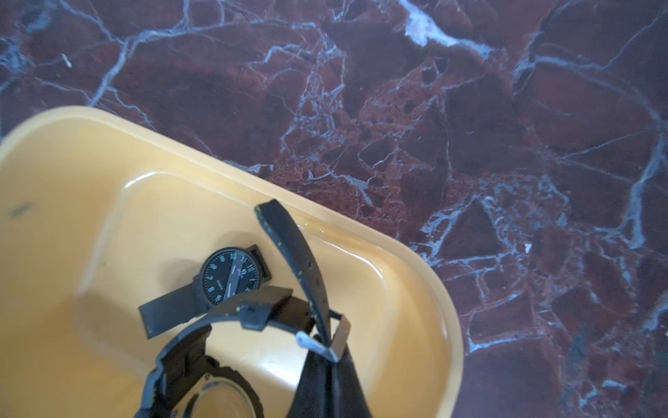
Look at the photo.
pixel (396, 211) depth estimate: 170 mm
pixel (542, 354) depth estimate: 160 mm
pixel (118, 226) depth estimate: 175 mm
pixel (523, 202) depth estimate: 166 mm
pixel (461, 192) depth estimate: 168 mm
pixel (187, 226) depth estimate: 173 mm
